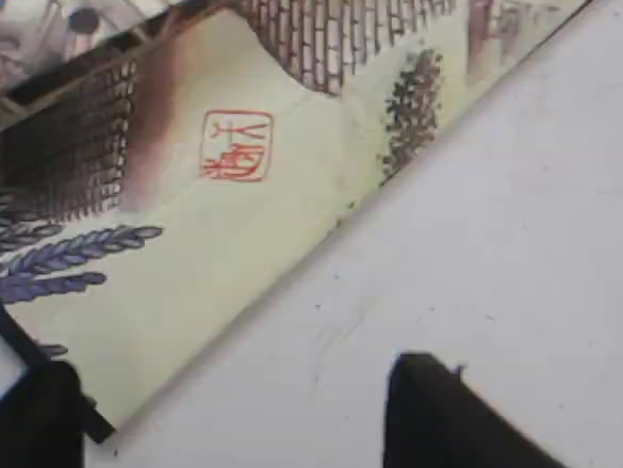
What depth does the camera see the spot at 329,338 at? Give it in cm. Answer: approx. 20.4 cm
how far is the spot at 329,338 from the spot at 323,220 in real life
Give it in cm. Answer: approx. 2.5 cm
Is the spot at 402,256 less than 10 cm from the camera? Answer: no
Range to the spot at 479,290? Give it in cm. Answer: approx. 21.1 cm
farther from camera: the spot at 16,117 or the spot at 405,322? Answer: the spot at 405,322
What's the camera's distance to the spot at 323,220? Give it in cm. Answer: approx. 19.9 cm
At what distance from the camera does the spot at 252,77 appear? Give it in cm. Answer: approx. 19.1 cm
